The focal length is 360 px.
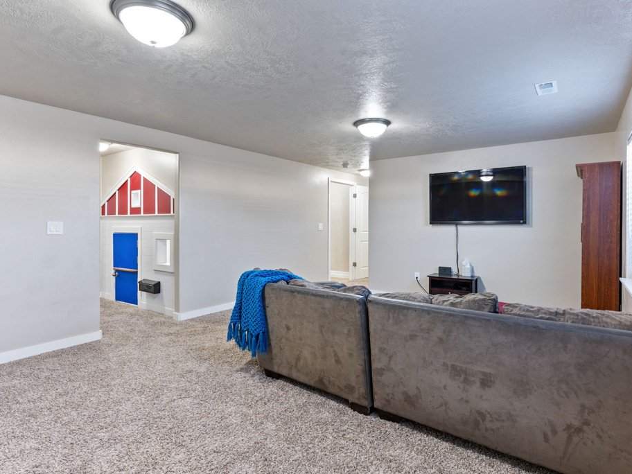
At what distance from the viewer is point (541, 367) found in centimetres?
152

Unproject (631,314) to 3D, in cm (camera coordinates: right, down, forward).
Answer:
(128, 32, 145)

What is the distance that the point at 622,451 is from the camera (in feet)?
4.55

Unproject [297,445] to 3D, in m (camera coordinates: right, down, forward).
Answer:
(-0.09, 1.06, 1.84)

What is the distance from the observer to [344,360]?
7.05 ft

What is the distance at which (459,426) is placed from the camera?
1758 mm

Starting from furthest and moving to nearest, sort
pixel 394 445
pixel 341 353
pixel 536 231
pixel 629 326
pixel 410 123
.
pixel 536 231 > pixel 410 123 > pixel 341 353 > pixel 394 445 > pixel 629 326

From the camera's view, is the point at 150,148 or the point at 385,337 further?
the point at 150,148

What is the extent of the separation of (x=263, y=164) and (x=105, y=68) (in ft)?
9.75

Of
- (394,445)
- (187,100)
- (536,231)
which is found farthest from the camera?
(536,231)

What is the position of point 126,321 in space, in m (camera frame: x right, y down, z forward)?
(-2.18, 0.98, 4.21)

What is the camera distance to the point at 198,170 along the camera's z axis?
4489 mm

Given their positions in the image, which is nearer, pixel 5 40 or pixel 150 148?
pixel 5 40

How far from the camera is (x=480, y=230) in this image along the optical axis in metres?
4.88

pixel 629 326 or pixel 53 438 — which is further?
pixel 53 438

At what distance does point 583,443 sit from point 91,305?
388 centimetres

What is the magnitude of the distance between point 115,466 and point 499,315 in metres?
1.89

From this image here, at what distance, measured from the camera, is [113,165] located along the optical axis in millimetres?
5547

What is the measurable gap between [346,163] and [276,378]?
13.5 ft

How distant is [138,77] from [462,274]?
170 inches

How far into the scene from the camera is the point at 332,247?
7.77 meters

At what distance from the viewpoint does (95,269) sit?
3583 millimetres

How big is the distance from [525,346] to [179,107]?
3168 millimetres
